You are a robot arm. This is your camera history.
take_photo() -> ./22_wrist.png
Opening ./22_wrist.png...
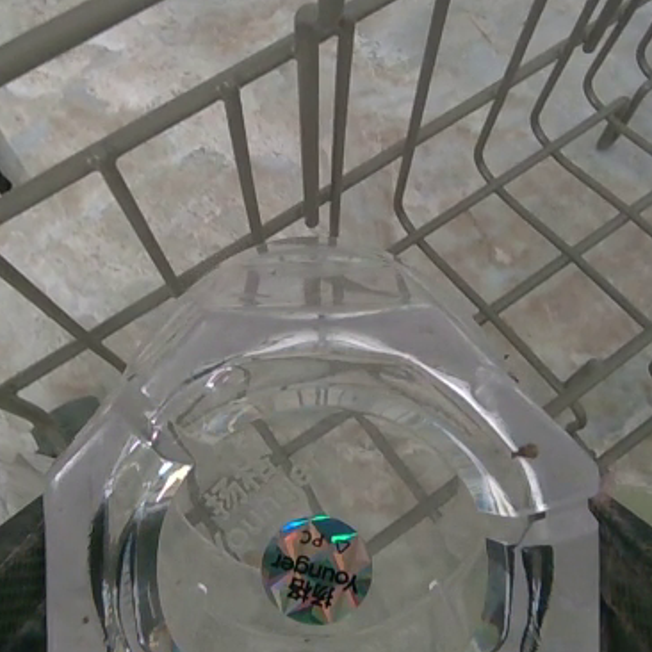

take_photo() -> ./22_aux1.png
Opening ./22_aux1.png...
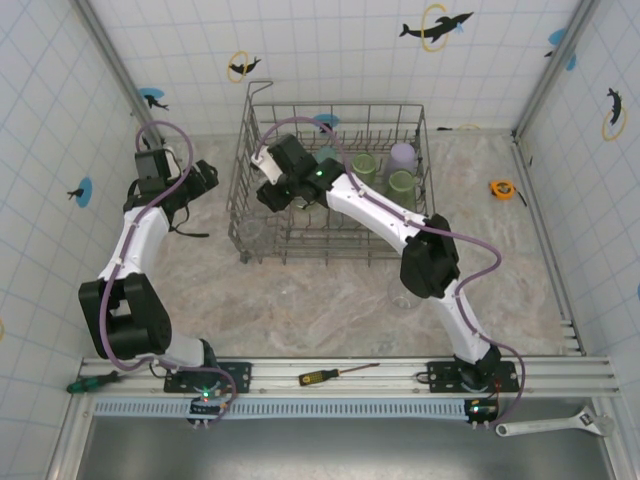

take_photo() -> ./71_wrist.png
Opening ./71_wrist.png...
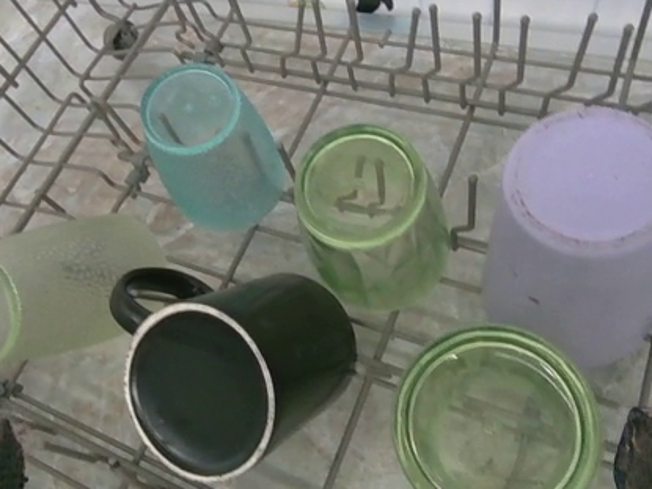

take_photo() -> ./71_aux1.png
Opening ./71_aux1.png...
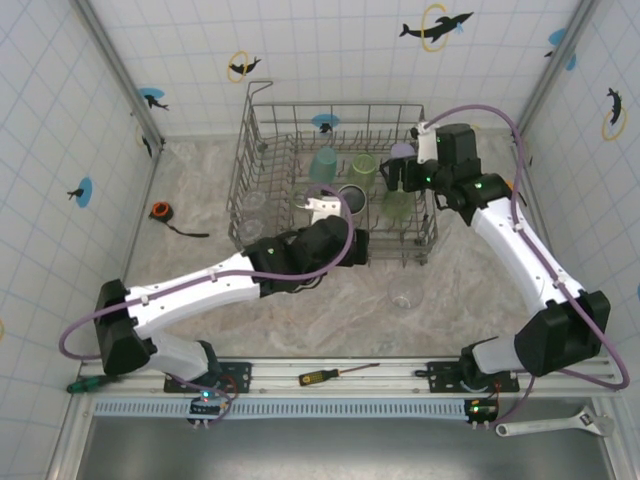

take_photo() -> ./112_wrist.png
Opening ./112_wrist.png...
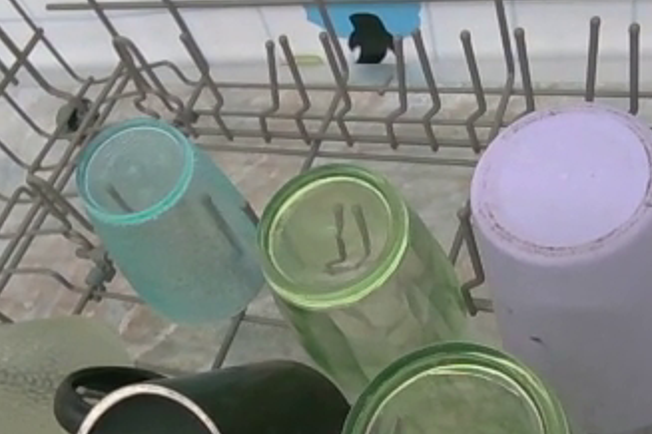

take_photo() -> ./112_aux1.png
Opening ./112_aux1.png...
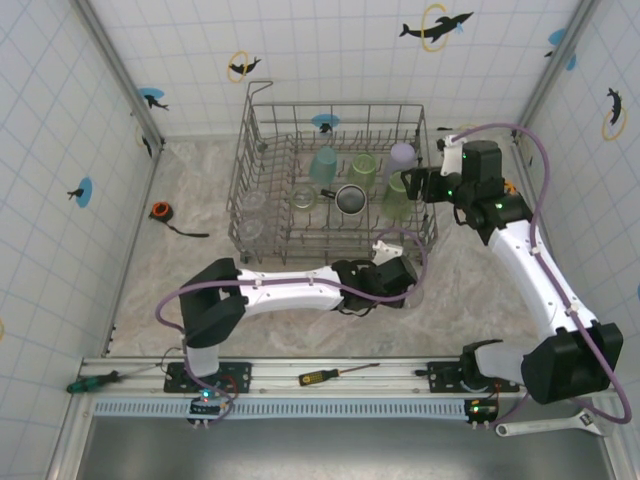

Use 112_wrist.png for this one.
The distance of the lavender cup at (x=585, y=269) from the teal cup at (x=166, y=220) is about 0.19 metres.
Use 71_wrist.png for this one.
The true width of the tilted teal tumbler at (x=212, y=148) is 0.07 metres.
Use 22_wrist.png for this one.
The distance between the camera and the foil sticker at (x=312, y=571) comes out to 0.09 metres.
